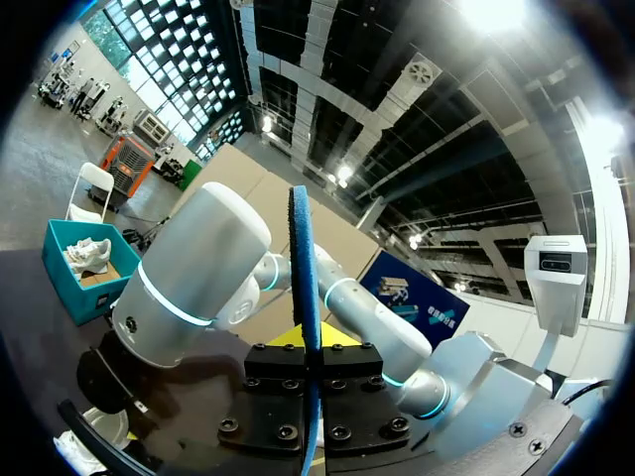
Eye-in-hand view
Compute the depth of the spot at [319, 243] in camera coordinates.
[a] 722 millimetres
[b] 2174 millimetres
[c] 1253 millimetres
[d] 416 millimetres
b
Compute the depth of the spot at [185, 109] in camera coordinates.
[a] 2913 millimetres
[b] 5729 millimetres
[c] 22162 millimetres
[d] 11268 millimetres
b
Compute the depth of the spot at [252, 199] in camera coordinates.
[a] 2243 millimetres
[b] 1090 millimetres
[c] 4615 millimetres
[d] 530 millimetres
a
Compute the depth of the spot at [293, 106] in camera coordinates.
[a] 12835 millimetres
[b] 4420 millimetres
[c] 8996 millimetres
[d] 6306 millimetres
d
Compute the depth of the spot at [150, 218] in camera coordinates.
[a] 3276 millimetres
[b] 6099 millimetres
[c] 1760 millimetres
a
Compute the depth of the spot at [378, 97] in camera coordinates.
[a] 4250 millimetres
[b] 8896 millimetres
a
